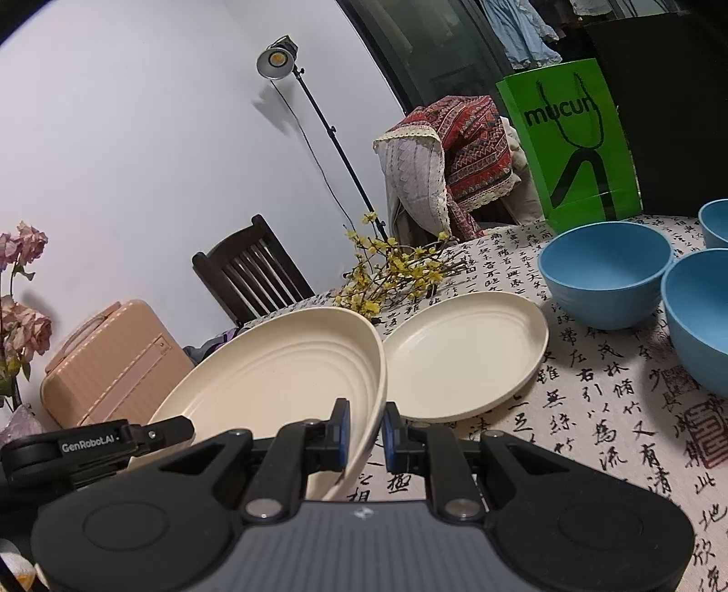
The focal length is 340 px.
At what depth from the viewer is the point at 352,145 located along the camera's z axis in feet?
5.460

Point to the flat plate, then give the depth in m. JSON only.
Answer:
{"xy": [464, 355], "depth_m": 0.370}

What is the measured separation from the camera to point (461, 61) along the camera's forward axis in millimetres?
1453

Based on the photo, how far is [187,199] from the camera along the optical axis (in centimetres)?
98.2

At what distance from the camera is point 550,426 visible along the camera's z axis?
0.795 feet

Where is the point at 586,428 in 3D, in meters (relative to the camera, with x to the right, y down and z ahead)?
(0.178, 0.079, 0.221)

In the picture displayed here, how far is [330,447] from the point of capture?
0.094 meters

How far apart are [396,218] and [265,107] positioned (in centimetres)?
108.6

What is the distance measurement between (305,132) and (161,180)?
1.036m

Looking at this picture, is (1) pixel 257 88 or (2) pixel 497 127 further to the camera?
(1) pixel 257 88

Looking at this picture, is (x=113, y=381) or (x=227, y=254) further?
(x=227, y=254)

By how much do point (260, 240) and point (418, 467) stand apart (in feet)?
4.200

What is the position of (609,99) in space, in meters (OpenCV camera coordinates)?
(0.382, -0.359, 0.328)

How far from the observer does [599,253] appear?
32.8 cm

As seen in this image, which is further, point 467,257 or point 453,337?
point 467,257

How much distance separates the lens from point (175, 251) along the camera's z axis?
902mm

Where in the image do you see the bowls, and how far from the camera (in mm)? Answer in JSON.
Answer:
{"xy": [605, 273], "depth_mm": 327}

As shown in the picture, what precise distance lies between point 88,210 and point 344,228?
1506mm

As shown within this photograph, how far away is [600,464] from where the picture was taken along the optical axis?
0.189 metres

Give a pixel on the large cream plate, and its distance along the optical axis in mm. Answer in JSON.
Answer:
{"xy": [282, 364], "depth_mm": 223}
